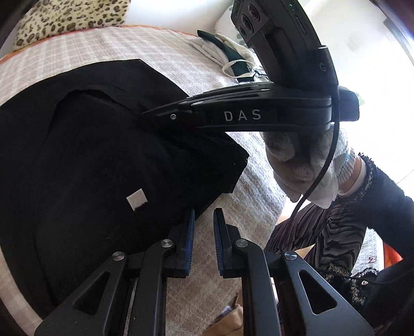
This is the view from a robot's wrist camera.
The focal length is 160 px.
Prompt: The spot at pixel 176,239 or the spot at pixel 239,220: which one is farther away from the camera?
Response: The spot at pixel 239,220

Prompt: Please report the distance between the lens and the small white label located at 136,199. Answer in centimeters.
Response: About 9.6 centimeters

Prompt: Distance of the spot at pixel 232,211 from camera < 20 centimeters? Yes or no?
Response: Yes

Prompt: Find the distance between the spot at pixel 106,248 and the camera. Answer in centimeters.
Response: About 7.5 centimeters

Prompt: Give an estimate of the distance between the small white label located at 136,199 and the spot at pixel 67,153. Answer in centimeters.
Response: About 6.0 centimeters

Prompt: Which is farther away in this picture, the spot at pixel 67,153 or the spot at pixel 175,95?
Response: The spot at pixel 175,95

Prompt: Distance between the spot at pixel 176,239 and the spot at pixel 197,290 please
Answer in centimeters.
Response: About 5.3 centimeters

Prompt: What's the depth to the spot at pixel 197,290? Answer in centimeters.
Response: About 9.2 centimeters

